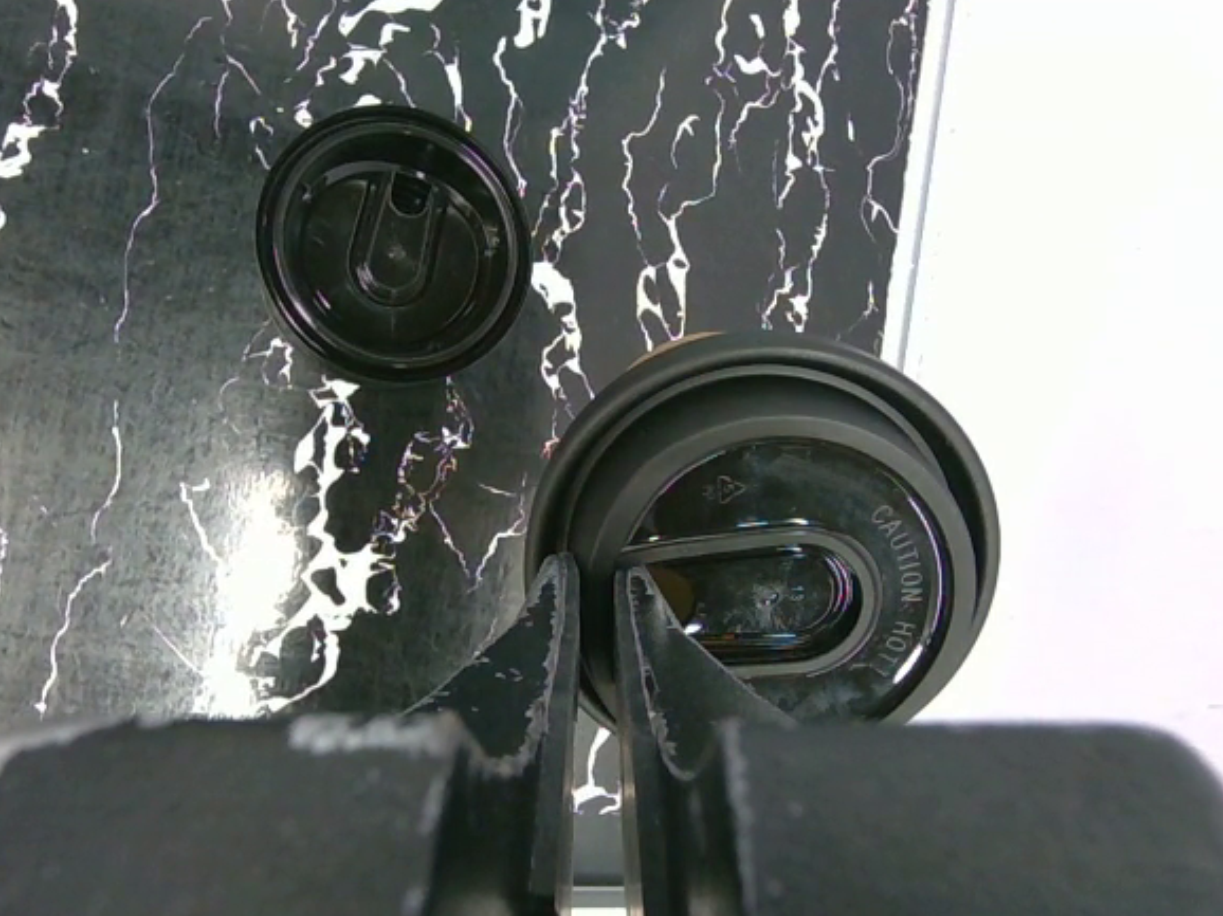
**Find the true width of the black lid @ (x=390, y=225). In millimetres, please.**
88 millimetres

